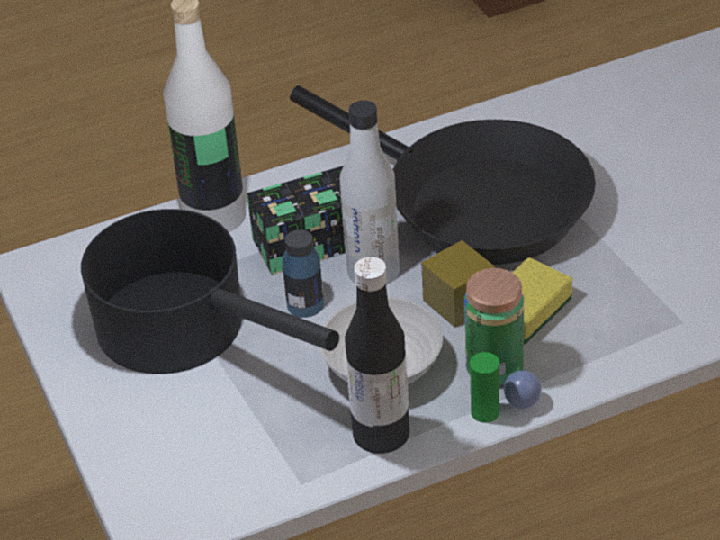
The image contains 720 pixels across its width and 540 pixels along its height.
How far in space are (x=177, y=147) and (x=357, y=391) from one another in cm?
41.5

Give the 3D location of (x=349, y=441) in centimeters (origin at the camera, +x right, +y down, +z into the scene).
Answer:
(-1.1, 17.8, 190.4)

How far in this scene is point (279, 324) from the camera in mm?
1883

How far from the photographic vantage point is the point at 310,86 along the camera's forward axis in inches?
152.57

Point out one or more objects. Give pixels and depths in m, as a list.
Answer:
- bottle (368, 195): 1.987 m

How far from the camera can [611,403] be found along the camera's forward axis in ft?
6.345

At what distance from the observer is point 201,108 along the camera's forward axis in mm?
2036

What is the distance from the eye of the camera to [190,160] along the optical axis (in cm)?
208.7

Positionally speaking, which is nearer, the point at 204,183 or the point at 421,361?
the point at 421,361

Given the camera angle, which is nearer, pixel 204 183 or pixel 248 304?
pixel 248 304

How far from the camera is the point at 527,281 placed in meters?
2.025

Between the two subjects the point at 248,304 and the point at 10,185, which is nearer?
the point at 248,304

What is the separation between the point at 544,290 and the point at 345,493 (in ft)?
1.112

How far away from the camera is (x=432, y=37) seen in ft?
13.081

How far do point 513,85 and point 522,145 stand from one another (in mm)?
1640

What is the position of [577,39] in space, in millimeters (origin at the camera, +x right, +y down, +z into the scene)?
(469, -498, 3953)

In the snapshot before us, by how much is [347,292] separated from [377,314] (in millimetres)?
298

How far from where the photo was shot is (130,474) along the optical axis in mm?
1886
